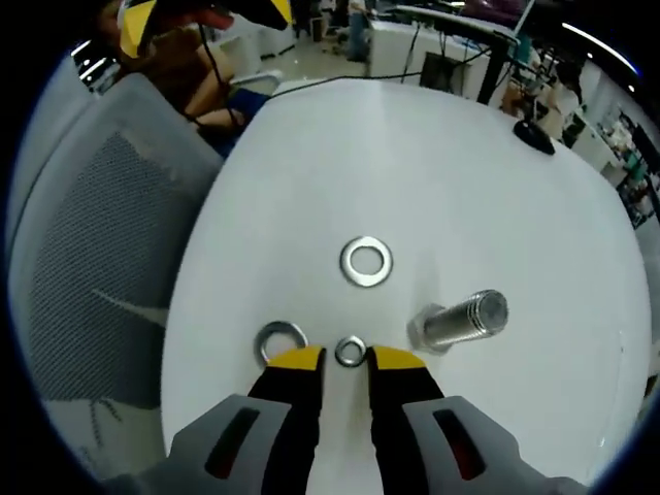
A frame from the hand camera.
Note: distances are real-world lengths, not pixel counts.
est. distance pixel (469, 156) to pixel (352, 77): 22.5 centimeters
real distance the bolt at (464, 321) to pixel (358, 419): 8.7 centimeters
point-to-point distance pixel (353, 162)–pixel (345, 70): 302.3 centimeters
line length pixel (496, 117) to pixel (227, 241): 46.8 centimeters
pixel (227, 241) distance to camera: 15.9 centimeters
the bolt at (464, 321) distance from lens: 7.5 centimeters
pixel (345, 70) z-depth: 215.6 centimeters
